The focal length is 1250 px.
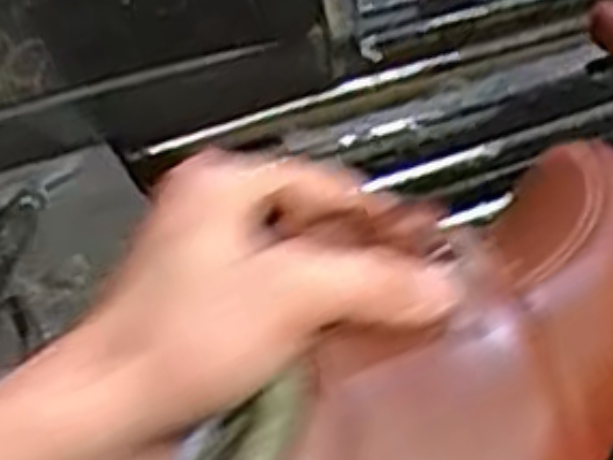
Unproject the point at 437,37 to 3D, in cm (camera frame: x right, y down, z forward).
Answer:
(11.9, -17.4, 112.3)

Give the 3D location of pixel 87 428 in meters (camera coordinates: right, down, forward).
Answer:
(-0.066, 0.060, 0.387)

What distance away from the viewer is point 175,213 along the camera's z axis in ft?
1.381

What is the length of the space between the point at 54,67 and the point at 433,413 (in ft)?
1.679

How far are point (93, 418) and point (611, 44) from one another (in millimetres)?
702

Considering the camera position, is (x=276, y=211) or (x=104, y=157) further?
(x=104, y=157)

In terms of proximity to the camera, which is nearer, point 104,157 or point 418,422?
point 418,422

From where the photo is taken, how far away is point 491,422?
41.8 centimetres

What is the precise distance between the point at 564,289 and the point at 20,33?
0.465 m

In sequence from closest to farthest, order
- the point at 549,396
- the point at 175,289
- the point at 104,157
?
the point at 175,289 < the point at 549,396 < the point at 104,157

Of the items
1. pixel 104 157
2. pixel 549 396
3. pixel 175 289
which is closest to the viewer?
pixel 175 289

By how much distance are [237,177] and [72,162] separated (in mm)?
447

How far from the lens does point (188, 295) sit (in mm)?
394

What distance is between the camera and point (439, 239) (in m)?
0.467

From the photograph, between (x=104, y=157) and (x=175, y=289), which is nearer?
(x=175, y=289)

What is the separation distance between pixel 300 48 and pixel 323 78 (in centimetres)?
5.4

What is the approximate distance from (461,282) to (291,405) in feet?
0.275

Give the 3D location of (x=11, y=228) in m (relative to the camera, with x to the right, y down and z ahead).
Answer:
(-0.179, -0.001, 0.782)

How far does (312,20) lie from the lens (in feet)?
2.998

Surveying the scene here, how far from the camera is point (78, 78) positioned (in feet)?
2.836

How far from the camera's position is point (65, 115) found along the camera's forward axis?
2.889ft

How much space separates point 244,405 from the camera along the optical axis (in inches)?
15.90

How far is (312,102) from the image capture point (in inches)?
39.66
